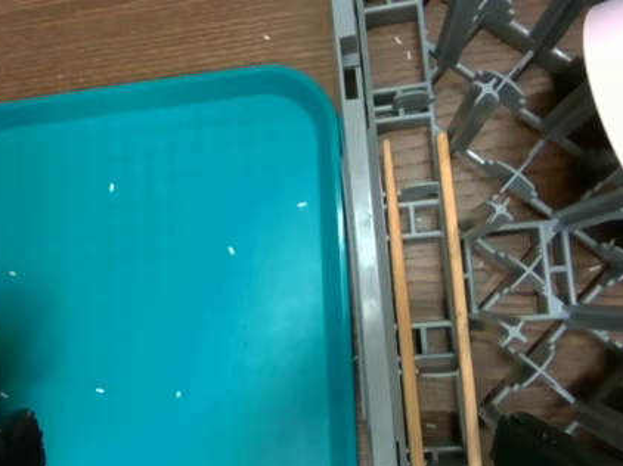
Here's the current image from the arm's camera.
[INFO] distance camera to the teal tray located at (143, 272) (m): 0.330
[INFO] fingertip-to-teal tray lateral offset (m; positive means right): -0.088
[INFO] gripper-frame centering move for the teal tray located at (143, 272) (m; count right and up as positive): -0.088, -0.071
